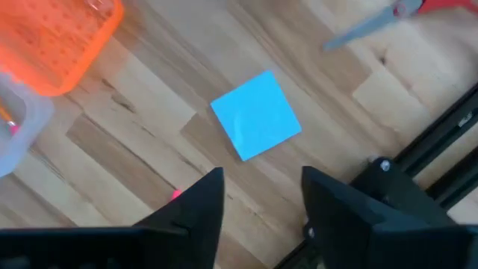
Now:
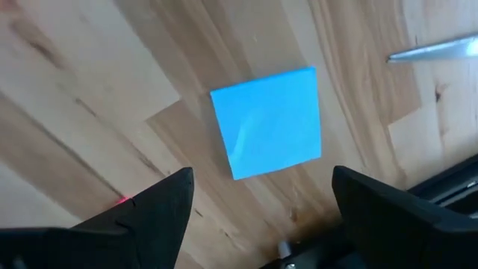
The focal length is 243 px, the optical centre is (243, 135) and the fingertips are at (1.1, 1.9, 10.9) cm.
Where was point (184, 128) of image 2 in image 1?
[202, 132]
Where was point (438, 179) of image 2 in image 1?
[432, 127]
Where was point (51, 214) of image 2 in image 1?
[138, 209]
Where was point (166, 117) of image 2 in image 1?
[190, 127]
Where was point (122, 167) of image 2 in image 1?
[172, 167]
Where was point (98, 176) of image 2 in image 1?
[160, 176]
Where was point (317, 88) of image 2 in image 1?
[278, 82]
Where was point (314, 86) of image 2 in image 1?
[274, 82]
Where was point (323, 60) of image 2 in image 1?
[275, 63]
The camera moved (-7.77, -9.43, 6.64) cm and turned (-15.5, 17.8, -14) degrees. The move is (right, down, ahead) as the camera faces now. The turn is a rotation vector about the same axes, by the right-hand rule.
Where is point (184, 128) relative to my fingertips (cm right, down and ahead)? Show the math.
Same point in image 1: (202, 132)
Lens distortion: small
With the camera's turn undone = (202, 132) rotated by (15.5, -17.8, 14) degrees = (124, 38)
Disparity in y = 38 − 128 = -90 px
Pixels from centre = 38 − 135 = -97 px
Depth = (focal length × move down − pixels from centre × move ahead) / disparity = (243 × (-9.43) − (-97) × 6.64) / (-90) = (-2291.49 − (-644.08)) / (-90) = -1647.41 / (-90) = 18.3 cm
Right of the camera = (x − centre x) × depth / focal length = (184 − 243) × 18.3 / 243 = -4.4 cm
Down from the camera = (y − centre y) × depth / focal length = (128 − 135) × 18.3 / 243 = -0.5 cm
Offset = (right, down, depth) − fingertips = (-4.4, -0.5, 18.3) − (1.1, 1.9, 10.9) = (-5.5, -2.4, 7.4) cm
Would closing now pinch that exact spot? no
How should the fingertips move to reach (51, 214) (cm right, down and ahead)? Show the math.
Same point in image 1: (138, 209)
Lens distortion: small
With the camera's turn undone = (138, 209) rotated by (15.5, -17.8, 14) degrees = (27, 107)
Disparity in y = 107 − 214 = -107 px
Pixels from centre = 107 − 135 = -28 px
Depth = (focal length × move down − pixels from centre × move ahead) / disparity = (243 × (-9.43) − (-28) × 6.64) / (-107) = (-2291.49 − (-185.92)) / (-107) = -2105.57 / (-107) = 19.7 cm
Right of the camera ≈ -15.8 cm
Down from the camera ≈ 6.5 cm
Offset = (right, down, depth) − fingertips = (-15.8, 6.5, 19.7) − (1.1, 1.9, 10.9) = (-16.9, 4.6, 8.8) cm
Would closing now pinch that exact spot? no
